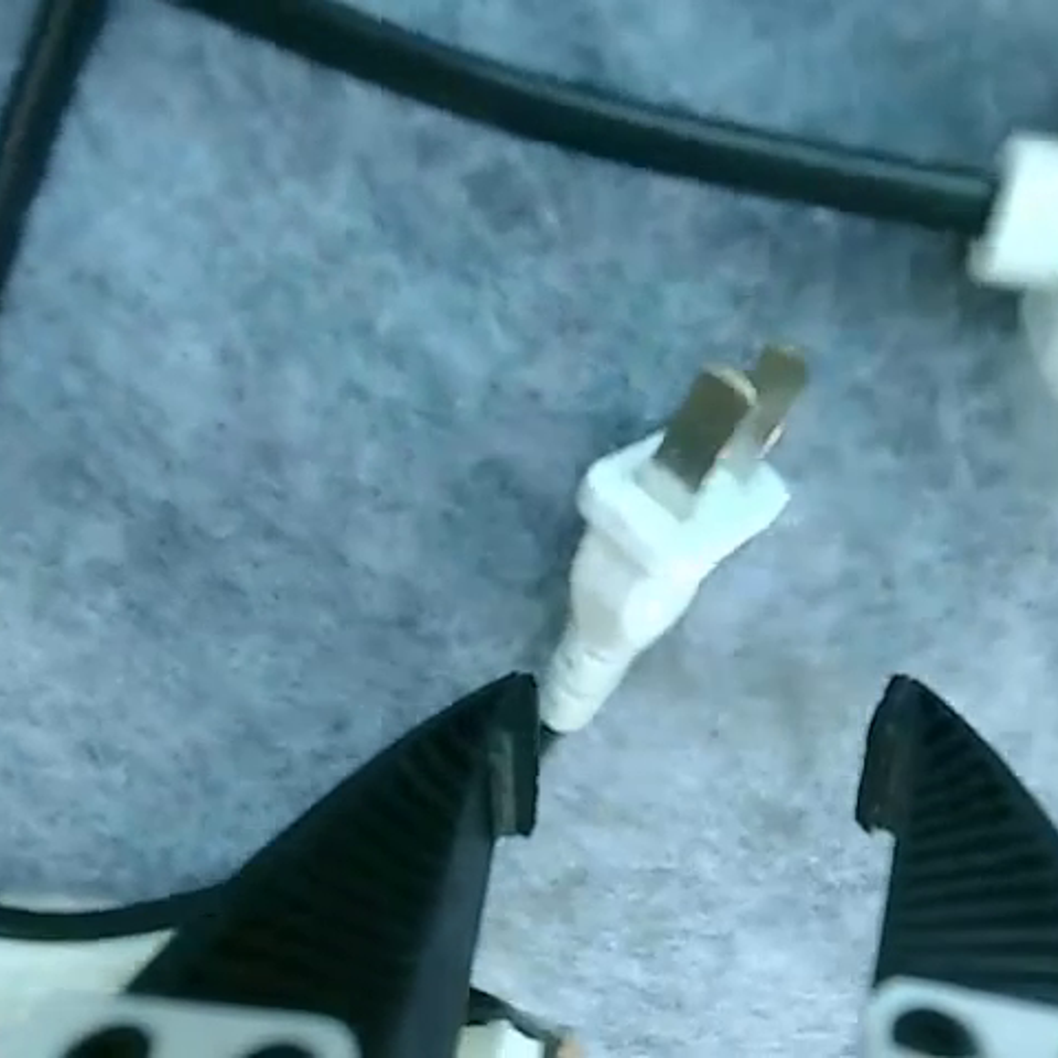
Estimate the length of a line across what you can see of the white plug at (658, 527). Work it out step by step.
Physical size ≈ 1.6 cm
Edge pixels: (591, 465), (708, 573)
Size in pixels = sqrt((708 - 591)^2 + (573 - 465)^2) = 159 px
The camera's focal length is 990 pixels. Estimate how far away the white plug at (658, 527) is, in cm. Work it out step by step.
Distance from the camera = focal length * physical size / size in pixels = 990 * 1.6 / 159 = 10.0 cm
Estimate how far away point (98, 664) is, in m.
0.136
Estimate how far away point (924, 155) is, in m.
0.091
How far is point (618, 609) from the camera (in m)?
0.108
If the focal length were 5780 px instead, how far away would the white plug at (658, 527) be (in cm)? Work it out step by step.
Distance from the camera = focal length * physical size / size in pixels = 5780 * 1.6 / 159 = 58.2 cm
